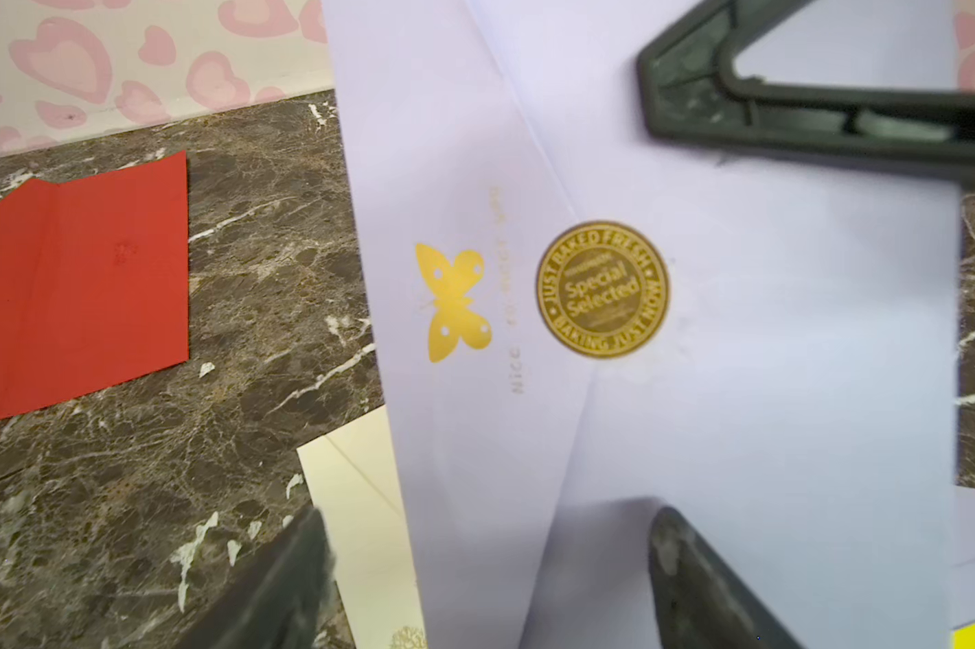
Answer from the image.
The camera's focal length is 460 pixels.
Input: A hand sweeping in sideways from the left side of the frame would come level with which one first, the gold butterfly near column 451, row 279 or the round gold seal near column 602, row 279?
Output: the gold butterfly
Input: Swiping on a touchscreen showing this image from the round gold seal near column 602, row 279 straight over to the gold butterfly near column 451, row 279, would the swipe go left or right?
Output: left
